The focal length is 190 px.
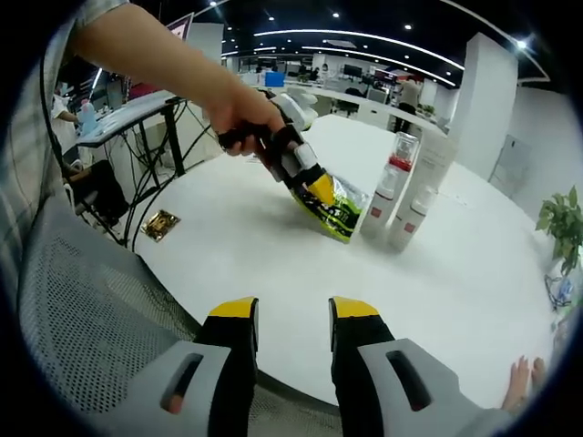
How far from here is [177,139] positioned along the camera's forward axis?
57.3cm

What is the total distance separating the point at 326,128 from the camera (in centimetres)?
75.8

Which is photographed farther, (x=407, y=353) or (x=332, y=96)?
(x=332, y=96)

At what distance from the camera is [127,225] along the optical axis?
10.16 inches

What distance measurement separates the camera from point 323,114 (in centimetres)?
291.4

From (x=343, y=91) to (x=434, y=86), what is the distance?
3475 mm

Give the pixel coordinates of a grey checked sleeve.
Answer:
[23, 155]

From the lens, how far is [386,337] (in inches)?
2.49

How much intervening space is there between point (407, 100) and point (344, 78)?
2.00 meters

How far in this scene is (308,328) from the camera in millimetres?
187

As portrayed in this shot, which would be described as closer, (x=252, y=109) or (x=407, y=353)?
(x=407, y=353)

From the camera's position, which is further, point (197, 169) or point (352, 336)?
point (197, 169)

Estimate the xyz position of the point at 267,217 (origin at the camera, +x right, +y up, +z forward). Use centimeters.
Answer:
(-4.3, -0.3, 31.8)

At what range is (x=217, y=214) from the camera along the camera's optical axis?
31.2 cm

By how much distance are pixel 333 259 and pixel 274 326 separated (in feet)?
0.41

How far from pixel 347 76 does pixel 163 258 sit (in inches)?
221.60

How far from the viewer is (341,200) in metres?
0.33

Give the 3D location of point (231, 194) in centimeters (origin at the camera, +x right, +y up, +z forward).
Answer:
(-11.8, 4.1, 35.6)
